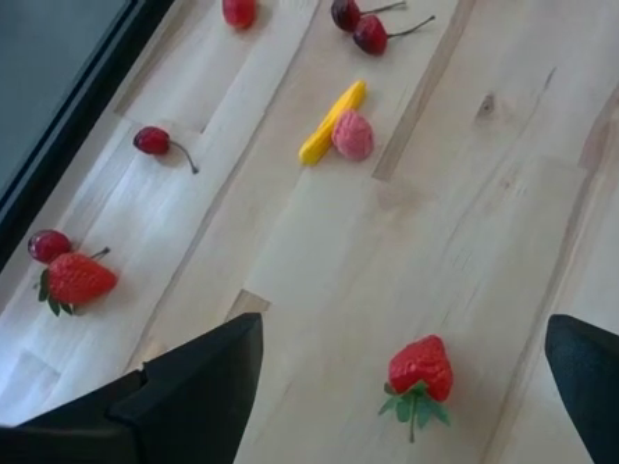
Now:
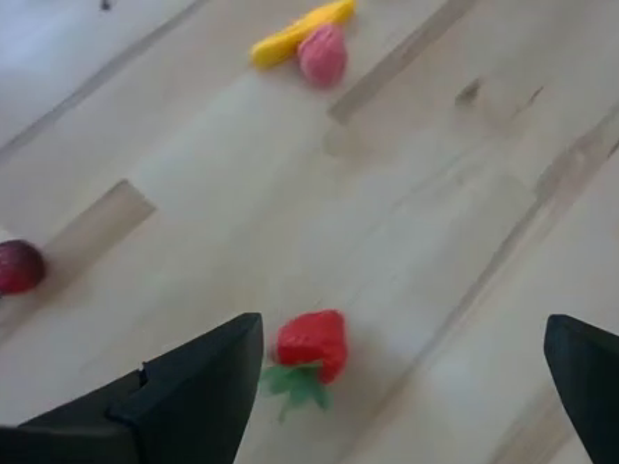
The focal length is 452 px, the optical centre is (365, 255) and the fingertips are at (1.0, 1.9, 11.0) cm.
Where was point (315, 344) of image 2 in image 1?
[416, 368]
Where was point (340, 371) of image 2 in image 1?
[450, 387]
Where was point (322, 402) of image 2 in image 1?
[443, 418]
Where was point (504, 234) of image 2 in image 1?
[566, 214]
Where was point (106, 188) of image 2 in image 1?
[232, 300]
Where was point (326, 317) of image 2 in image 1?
[423, 343]
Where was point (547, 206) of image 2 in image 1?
[601, 172]
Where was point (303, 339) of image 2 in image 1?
[407, 367]
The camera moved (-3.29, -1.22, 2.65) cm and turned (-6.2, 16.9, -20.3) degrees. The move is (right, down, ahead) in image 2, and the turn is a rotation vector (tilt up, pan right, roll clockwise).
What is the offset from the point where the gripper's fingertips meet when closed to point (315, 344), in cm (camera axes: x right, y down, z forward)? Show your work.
In image 1: (416, 368)
Lens distortion: small
Without the rotation = (416, 368) rotated by (6.2, -16.9, 20.3) degrees = (250, 307)
Disparity in x = 250 − 315 = -65 px
Pixels from centre = 250 − 365 = -115 px
Depth = (focal length × move right − pixels from centre × move ahead) ÷ disparity = (452 × (-3.29) − (-115) × 2.65) ÷ (-65) = (-1487.08 − (-304.75)) ÷ (-65) = -1182.33 ÷ (-65) = 18.2 cm
Right of the camera = (x − centre x) × depth ÷ focal length = (315 − 365) × 18.2 ÷ 452 = -2.0 cm
Down from the camera = (y − centre y) × depth ÷ focal length = (344 − 255) × 18.2 ÷ 452 = 3.6 cm
Offset = (right, down, depth) − fingertips = (-2.0, 3.6, 18.2) − (1.0, 1.9, 11.0) = (-3.0, 1.7, 7.2) cm
Would closing now pinch that exact spot? no
